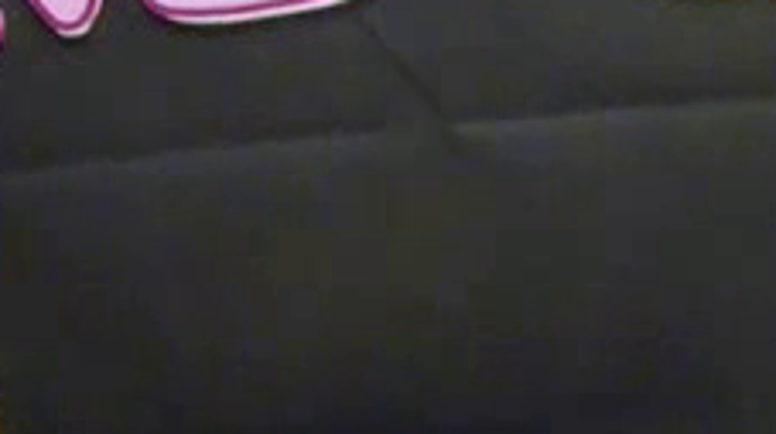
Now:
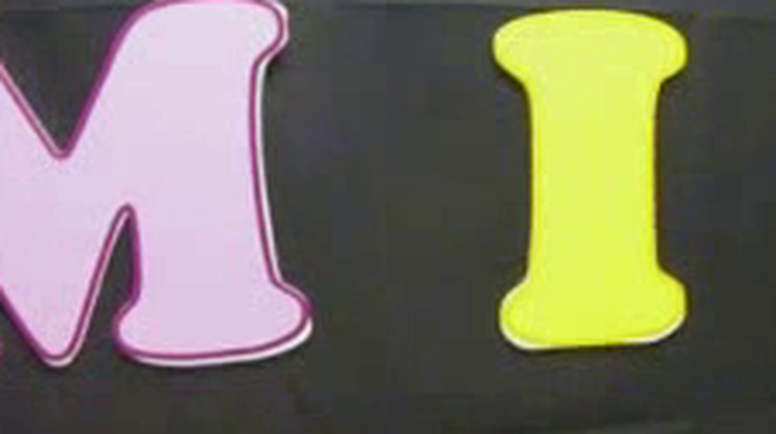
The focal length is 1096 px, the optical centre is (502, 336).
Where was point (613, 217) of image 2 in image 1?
out of view
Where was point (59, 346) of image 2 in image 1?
[74, 12]
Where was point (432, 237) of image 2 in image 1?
out of view
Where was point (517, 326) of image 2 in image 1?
out of view
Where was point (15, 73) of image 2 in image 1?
out of view
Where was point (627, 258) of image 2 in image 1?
out of view
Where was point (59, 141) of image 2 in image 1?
out of view
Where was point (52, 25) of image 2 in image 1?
out of view
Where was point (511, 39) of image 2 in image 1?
out of view
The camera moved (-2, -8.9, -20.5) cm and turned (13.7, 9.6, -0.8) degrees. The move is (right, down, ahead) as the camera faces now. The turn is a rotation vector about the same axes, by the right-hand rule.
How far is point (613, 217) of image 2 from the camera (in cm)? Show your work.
Match in image 1: out of view, so can't triangulate
Depth ≈ 92.1 cm
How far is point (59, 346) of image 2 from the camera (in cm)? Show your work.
Match in image 1: (74, 12)
Lens distortion: too large to triangulate
Depth ≈ 80.4 cm
